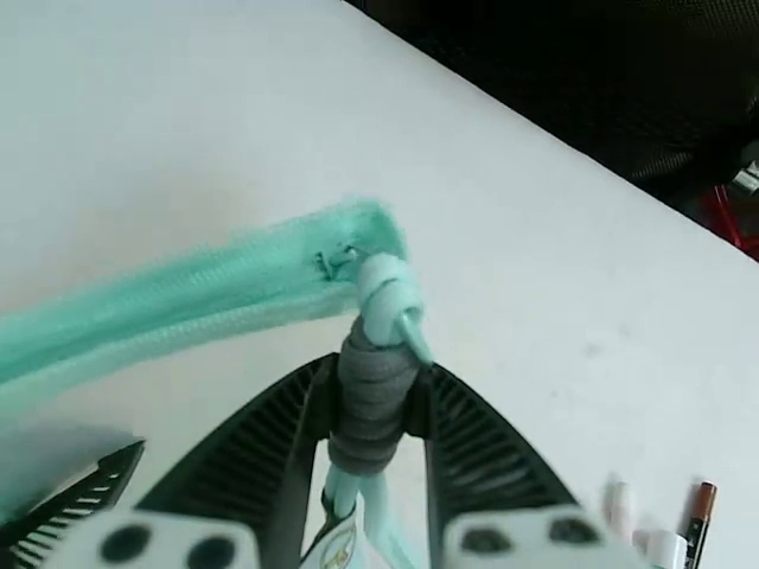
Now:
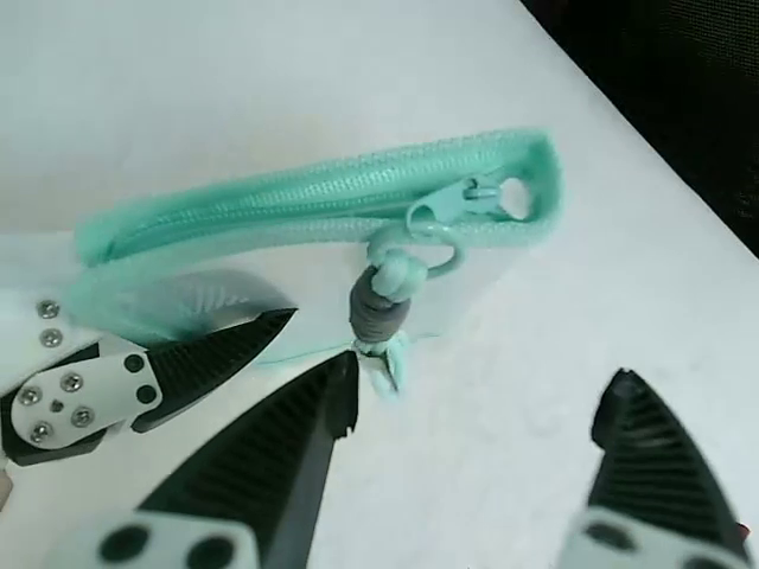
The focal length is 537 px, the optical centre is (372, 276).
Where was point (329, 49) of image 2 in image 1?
[170, 115]
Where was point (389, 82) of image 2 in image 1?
[243, 130]
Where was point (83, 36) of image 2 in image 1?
out of view
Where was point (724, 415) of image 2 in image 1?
[670, 364]
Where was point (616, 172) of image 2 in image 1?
[499, 150]
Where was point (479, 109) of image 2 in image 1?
[344, 129]
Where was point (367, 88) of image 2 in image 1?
[221, 144]
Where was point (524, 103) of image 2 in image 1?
[389, 109]
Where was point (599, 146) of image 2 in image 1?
[476, 129]
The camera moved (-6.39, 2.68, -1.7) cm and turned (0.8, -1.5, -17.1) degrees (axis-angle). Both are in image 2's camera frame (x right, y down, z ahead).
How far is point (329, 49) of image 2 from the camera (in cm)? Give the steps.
Same point in image 1: (170, 115)
Lens distortion: small
Corrected for the turn = (170, 115) rotated by (-0.8, 1.5, 17.1) degrees = (241, 75)
Parallax in x = 241 − 329 = -88 px
Pixels from centre = 241 − 372 = -131 px
Depth = (focal length × move right − pixels from centre × move ahead) ÷ parallax = (537 × (-6.39) − (-131) × (-1.7)) ÷ (-88) = (-3431.43 − 222.7) ÷ (-88) = -3654.13 ÷ (-88) = 41.5 cm
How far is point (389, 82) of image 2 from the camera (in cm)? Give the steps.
Same point in image 1: (243, 130)
Lens distortion: small
Corrected for the turn = (243, 130) rotated by (-0.8, 1.5, 17.1) degrees = (305, 110)
Parallax in x = 305 − 389 = -84 px
Pixels from centre = 305 − 372 = -67 px
Depth = (focal length × move right − pixels from centre × move ahead) ÷ parallax = (537 × (-6.39) − (-67) × (-1.7)) ÷ (-84) = (-3431.43 − 113.9) ÷ (-84) = -3545.33 ÷ (-84) = 42.2 cm
